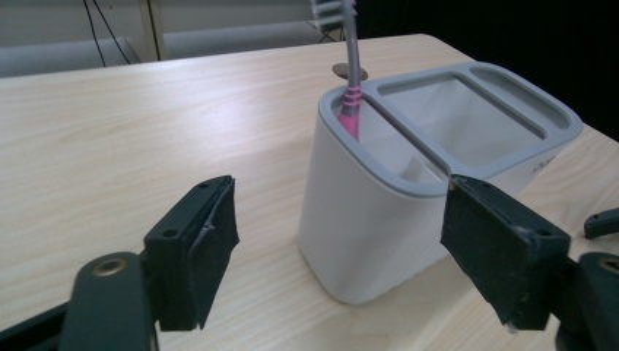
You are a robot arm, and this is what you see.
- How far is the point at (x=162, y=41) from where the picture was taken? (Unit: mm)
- Approximately 1350 mm.
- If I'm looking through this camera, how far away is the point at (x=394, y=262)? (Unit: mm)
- Approximately 160 mm.
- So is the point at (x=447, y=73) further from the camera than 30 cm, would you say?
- No
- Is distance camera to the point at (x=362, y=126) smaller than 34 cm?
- Yes
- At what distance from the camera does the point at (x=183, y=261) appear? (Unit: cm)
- Around 6.6 cm.
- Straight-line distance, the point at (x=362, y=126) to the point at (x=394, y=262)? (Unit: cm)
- My estimate is 7.2 cm.
